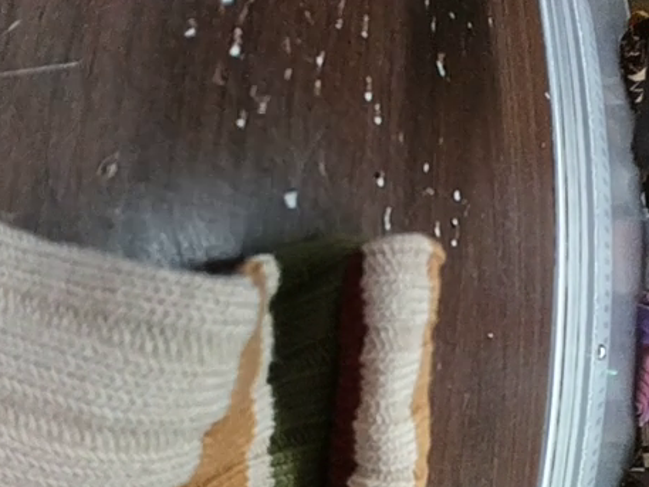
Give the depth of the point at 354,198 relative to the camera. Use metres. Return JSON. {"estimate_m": 0.103}
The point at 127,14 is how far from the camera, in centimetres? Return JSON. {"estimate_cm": 6.6}
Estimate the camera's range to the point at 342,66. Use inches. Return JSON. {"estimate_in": 4.0}
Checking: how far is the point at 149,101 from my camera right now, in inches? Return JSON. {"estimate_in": 2.7}
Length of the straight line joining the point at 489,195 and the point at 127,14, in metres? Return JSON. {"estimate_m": 0.125}
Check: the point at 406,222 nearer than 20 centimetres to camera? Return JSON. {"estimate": true}
